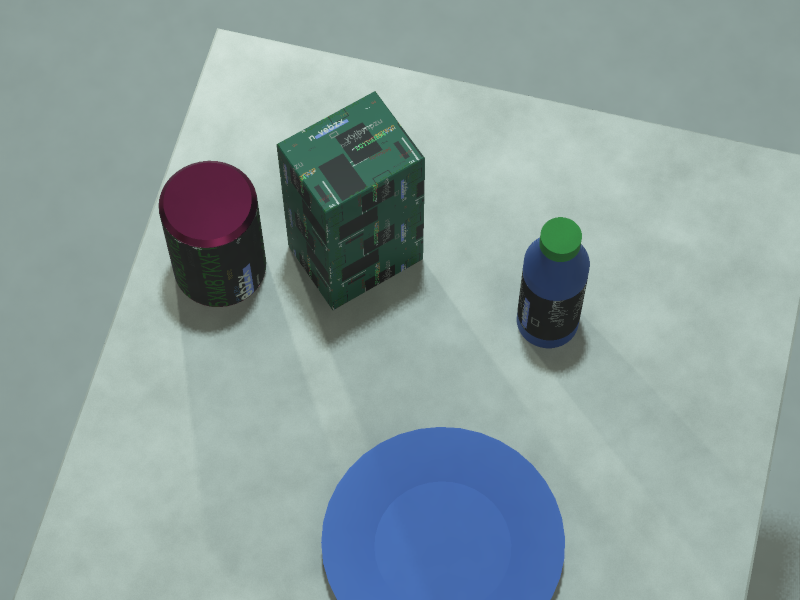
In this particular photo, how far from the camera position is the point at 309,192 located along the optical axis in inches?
53.53

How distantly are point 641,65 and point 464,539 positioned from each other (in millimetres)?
1127

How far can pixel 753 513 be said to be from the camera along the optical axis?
4.659 ft

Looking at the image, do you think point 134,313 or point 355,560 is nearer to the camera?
point 355,560

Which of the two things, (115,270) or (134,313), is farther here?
(115,270)

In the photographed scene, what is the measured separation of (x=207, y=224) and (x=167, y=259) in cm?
12.1

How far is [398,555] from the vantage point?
55.19 inches

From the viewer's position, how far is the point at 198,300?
148.8 cm

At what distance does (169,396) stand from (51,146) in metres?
0.956

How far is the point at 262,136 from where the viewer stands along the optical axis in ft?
5.132

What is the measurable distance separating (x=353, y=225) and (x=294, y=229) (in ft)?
0.293

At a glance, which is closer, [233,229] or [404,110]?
[233,229]

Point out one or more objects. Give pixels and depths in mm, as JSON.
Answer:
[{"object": "can", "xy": [213, 233], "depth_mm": 1400}, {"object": "plate", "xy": [443, 522], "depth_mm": 1413}]

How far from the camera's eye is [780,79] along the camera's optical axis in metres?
2.386

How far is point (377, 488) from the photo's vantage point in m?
1.418

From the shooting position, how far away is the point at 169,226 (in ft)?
4.608

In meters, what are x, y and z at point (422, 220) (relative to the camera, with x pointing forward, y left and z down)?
(1.453, -0.017, -0.061)

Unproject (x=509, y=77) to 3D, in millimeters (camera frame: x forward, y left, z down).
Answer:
(2388, -138, -281)
